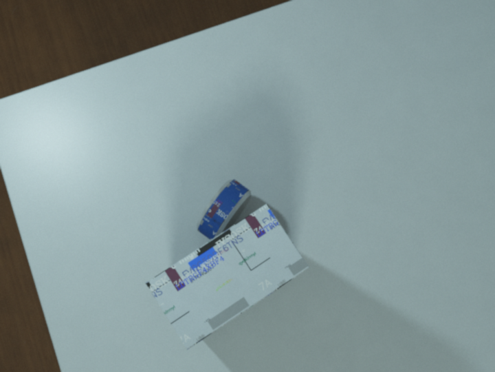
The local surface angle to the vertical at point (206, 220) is 50 deg.
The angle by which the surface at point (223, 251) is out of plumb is 90 deg.
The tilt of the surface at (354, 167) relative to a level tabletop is 0 deg.
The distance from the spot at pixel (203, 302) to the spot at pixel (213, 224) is 18.2 cm.
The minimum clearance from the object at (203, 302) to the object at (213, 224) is 1.6 cm.
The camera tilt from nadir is 11 deg.
